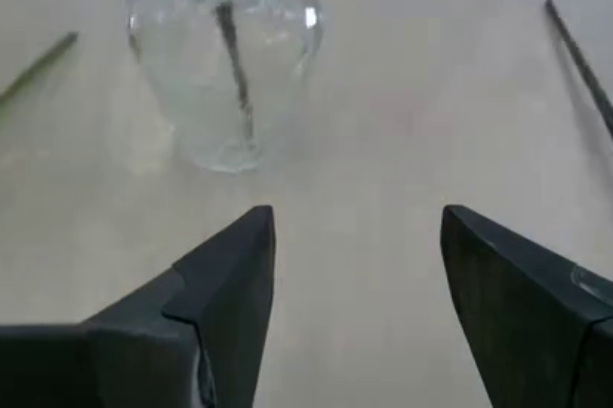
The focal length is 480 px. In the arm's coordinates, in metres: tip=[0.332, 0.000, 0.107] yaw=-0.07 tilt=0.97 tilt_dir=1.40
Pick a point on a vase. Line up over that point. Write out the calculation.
Vase: pixel (224, 52)
Going straight down, the gripper lands at: (303, 344)
Offset right in the image: about -0.038 m
Offset up in the image: about 0.074 m
Image right, in the arm's axes = (cos(yaw), sin(yaw)) = (cos(-0.07), sin(-0.07)) = (0.998, -0.070)
Image up, in the arm's axes = (-sin(yaw), cos(yaw)) = (0.070, 0.998)
Move = offset right * image right + offset up * image up = -0.038 * (0.998, -0.070) + 0.074 * (0.070, 0.998) = (-0.033, 0.077) m
Target = tip + move = (0.332, 0.000) + (-0.033, 0.077) = (0.299, 0.077) m
Length of the move = sqrt((-0.033)^2 + 0.077^2) = 0.084 m
Lined up before the move (within 0.02 m)? 0.084 >= 0.02, so no
